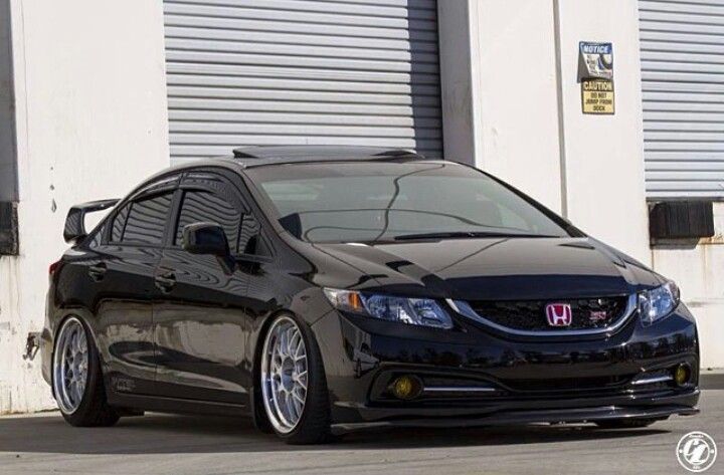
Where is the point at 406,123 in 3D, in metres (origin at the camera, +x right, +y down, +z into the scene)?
(0.38, -0.96, 16.98)

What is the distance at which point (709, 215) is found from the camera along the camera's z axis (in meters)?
17.8

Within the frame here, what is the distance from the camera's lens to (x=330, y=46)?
1642cm

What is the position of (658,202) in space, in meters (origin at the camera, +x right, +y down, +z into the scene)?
(2.63, -0.31, 17.91)

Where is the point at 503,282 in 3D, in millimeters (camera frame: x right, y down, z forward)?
(624, 200, 8922)

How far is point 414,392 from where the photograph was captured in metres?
8.80

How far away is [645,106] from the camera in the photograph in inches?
723

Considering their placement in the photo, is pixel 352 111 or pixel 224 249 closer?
pixel 224 249

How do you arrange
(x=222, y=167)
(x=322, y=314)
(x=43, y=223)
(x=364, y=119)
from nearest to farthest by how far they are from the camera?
(x=322, y=314), (x=222, y=167), (x=43, y=223), (x=364, y=119)

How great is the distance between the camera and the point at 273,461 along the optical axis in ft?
27.5

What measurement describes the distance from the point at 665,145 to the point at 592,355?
9.90 m

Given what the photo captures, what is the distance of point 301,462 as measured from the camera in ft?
27.1

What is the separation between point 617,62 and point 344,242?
8657mm

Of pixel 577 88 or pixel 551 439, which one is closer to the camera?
pixel 551 439

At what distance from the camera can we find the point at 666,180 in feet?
60.7

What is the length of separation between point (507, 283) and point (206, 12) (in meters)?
7.20

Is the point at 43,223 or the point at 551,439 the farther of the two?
the point at 43,223

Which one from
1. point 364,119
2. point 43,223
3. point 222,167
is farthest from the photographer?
point 364,119

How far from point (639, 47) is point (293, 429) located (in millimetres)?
9693

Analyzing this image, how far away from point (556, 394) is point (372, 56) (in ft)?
26.9

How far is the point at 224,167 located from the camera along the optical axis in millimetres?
10570

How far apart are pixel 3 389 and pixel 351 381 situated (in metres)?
5.52

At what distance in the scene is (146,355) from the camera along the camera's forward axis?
10.6 m
